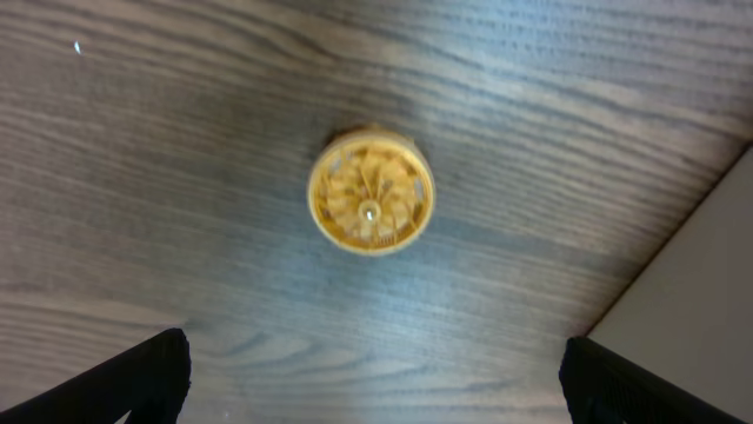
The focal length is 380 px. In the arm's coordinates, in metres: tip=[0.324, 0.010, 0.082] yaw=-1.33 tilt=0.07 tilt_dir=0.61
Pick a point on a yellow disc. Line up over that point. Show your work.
Yellow disc: at (372, 180)
Where the gripper would land: (380, 231)
Error right in the picture ≈ -0.004 m
Error up in the picture ≈ 0.023 m
Picture right, in the arm's axes = (cos(yaw), sin(yaw)) = (cos(-1.33), sin(-1.33)) = (0.238, -0.971)
Picture up, in the arm's axes = (-sin(yaw), cos(yaw)) = (0.971, 0.238)
Move = error right * picture right + error up * picture up = -0.004 * (0.238, -0.971) + 0.023 * (0.971, 0.238) = (0.021, 0.009) m
Target = tip + move = (0.324, 0.010) + (0.021, 0.009) = (0.345, 0.019) m
Distance to move = sqrt(0.021^2 + 0.009^2) = 0.023 m
Lined up before the move (within 0.02 m)? 0.023 >= 0.02, so no
